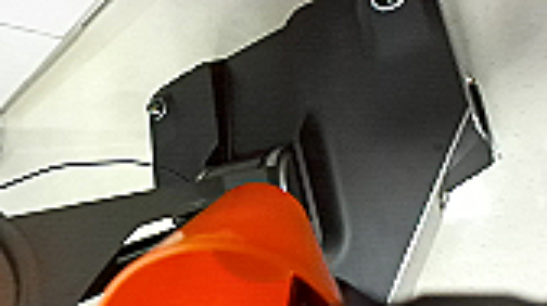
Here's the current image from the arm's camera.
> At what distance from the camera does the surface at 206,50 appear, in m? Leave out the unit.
0.998
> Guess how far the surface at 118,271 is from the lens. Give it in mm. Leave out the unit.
246
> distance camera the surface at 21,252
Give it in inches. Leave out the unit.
6.9
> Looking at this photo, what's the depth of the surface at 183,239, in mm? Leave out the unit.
109
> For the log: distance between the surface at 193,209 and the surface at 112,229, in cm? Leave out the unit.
9.2
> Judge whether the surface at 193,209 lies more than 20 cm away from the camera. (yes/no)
Yes
